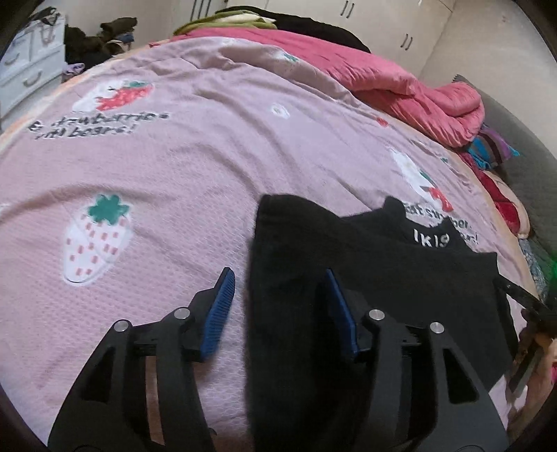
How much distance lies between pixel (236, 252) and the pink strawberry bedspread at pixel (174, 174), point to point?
3.5in.
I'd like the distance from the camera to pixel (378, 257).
6.6in.
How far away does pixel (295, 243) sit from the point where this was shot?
5.7in.
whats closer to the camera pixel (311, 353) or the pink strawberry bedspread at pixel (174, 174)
Pixel (311, 353).
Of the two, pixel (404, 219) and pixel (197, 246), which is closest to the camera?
Pixel (197, 246).
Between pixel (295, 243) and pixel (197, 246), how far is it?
2.6in.
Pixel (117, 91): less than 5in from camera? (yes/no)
No.
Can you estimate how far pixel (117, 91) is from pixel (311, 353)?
16.8in.
